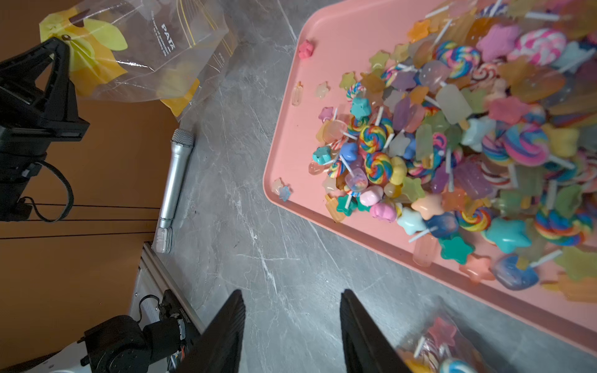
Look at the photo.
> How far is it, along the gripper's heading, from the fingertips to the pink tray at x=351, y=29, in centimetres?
26.7 centimetres
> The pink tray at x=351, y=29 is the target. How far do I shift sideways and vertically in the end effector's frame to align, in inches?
right: 3.0 inches / up: 5.2 inches
